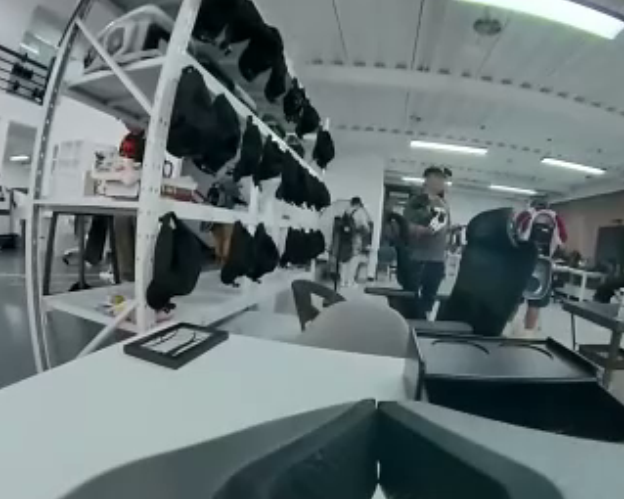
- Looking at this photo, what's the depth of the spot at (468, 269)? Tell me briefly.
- The depth of the spot at (468, 269) is 116 cm.
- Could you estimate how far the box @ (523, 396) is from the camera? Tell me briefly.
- The box @ (523, 396) is at a depth of 26 cm.
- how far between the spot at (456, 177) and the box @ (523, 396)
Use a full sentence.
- The vector from the spot at (456, 177) to the box @ (523, 396) has a length of 457 cm.
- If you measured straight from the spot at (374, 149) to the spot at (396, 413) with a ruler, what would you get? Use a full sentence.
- Measured point to point, the spot at (374, 149) and the spot at (396, 413) are 461 cm apart.
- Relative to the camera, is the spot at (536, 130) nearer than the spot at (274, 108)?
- no
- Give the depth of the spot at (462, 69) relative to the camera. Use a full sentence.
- Along the camera's viewing axis, the spot at (462, 69) is 259 cm out.
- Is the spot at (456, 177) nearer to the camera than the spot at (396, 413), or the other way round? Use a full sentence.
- Between the spot at (396, 413) and the spot at (456, 177), the lens is nearest to the spot at (396, 413).
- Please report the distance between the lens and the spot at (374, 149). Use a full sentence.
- The distance from the camera to the spot at (374, 149) is 432 cm.
